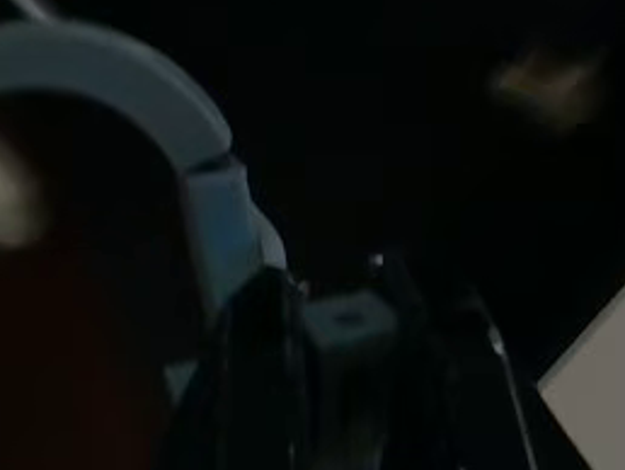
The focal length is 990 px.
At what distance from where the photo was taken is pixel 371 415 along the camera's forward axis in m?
0.101

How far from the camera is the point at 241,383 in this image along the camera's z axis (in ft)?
0.286

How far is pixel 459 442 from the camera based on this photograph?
81 millimetres

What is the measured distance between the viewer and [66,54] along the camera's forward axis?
11.4cm

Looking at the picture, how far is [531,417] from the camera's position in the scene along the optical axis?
0.275 ft

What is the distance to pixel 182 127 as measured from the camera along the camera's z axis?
0.119 m

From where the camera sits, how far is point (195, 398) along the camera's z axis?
3.37 inches

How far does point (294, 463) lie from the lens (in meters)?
0.079

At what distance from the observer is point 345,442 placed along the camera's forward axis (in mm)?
100
